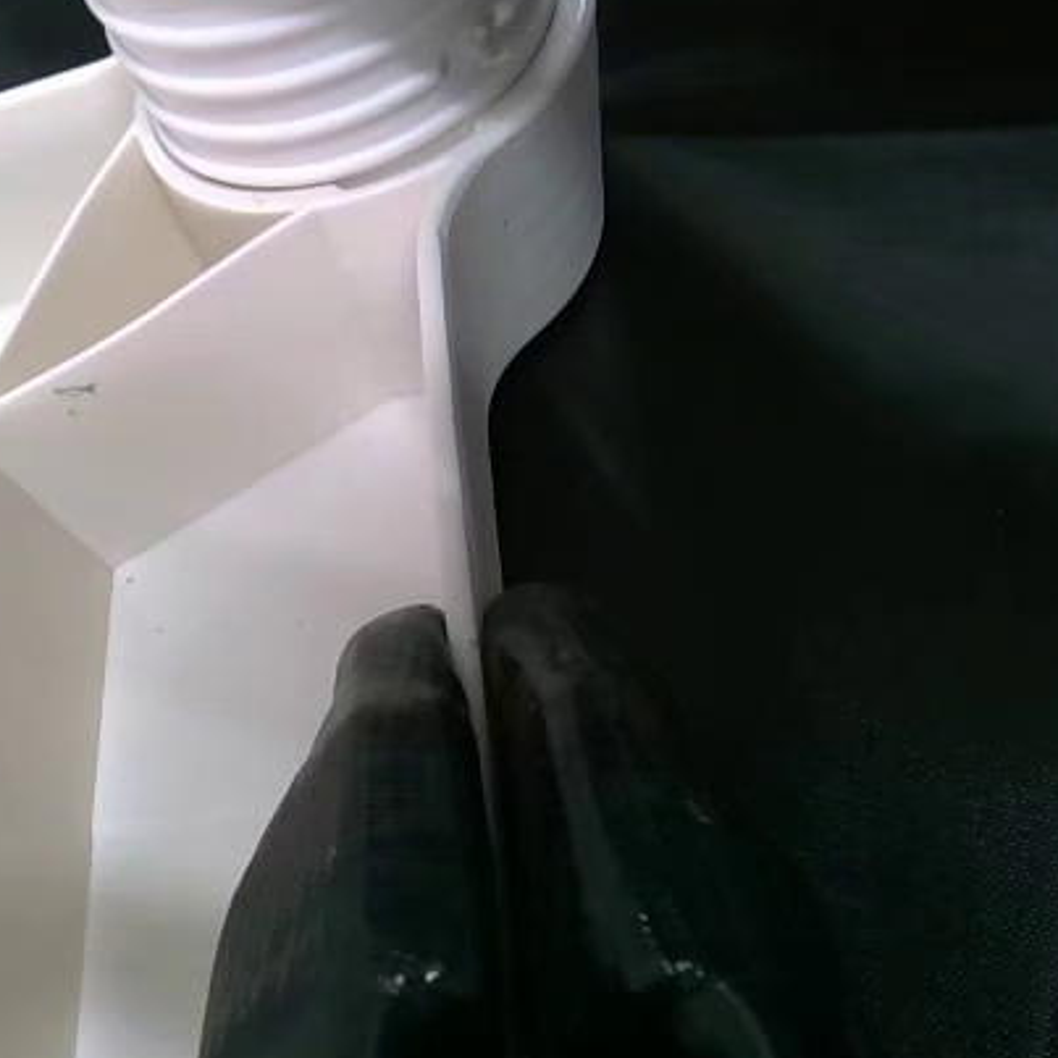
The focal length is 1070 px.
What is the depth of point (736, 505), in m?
0.121
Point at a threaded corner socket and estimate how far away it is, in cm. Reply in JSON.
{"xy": [324, 45], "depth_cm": 11.6}
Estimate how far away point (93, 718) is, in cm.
14.3
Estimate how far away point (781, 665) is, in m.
0.111
